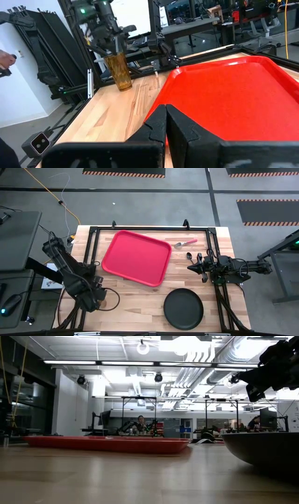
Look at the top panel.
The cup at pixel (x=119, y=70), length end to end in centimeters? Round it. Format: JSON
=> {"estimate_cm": 16}
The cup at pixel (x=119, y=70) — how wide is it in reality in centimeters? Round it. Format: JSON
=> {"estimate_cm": 7}
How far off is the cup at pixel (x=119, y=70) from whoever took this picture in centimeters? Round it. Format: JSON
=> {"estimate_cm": 64}
